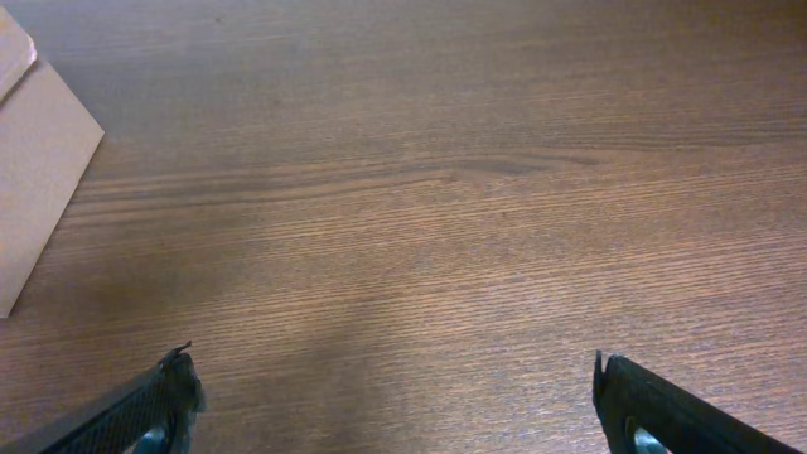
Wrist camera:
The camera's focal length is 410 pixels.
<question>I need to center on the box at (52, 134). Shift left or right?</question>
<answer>left</answer>
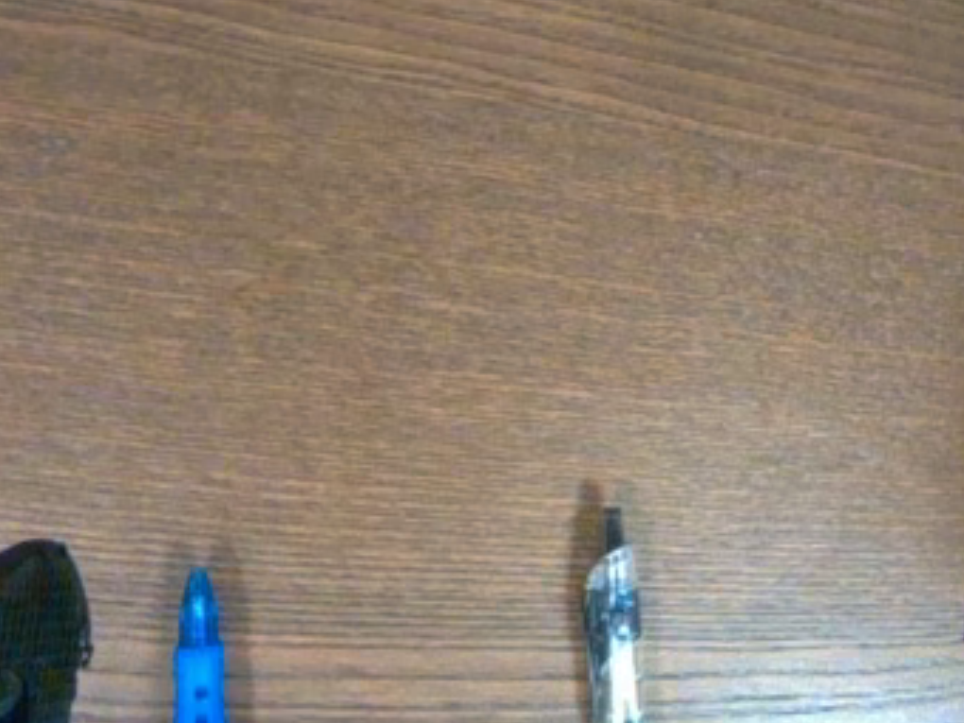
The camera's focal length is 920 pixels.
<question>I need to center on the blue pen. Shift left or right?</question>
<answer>left</answer>
